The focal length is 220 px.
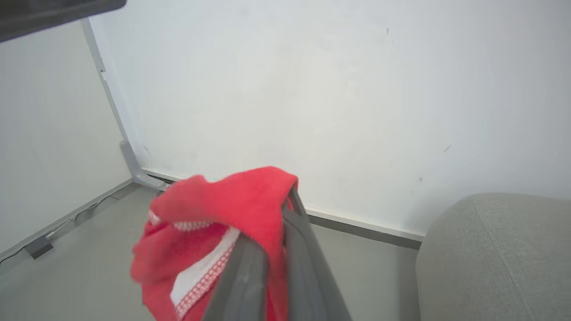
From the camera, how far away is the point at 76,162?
0.702 meters

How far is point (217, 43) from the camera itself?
569 mm

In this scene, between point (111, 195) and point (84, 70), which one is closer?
point (84, 70)

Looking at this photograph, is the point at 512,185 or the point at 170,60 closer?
the point at 512,185

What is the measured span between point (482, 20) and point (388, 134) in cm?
26.0

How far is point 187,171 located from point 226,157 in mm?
222

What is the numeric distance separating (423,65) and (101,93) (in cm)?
97.4

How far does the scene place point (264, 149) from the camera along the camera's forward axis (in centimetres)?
67.6

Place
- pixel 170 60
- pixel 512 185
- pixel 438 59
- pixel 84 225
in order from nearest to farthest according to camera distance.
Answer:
pixel 438 59 < pixel 512 185 < pixel 170 60 < pixel 84 225

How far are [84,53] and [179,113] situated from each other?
1.145ft

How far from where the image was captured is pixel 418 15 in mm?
396

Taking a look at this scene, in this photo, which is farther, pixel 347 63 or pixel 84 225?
pixel 84 225

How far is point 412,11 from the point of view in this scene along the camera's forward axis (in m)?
0.396

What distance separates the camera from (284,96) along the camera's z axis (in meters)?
0.572

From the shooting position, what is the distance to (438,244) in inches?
16.23

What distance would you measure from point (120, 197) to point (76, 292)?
0.427 meters

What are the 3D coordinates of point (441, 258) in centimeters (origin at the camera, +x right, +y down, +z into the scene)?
(28.4, 15.2, 38.6)

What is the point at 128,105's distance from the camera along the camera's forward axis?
0.813 m

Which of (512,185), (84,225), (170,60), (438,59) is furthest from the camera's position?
(84,225)

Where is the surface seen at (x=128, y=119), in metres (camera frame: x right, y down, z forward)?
(-0.626, -0.224, 0.832)

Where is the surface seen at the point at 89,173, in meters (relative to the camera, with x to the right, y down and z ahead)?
(-0.708, -0.008, 0.744)

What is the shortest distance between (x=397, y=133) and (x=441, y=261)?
287mm

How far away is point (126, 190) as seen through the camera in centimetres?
90.4
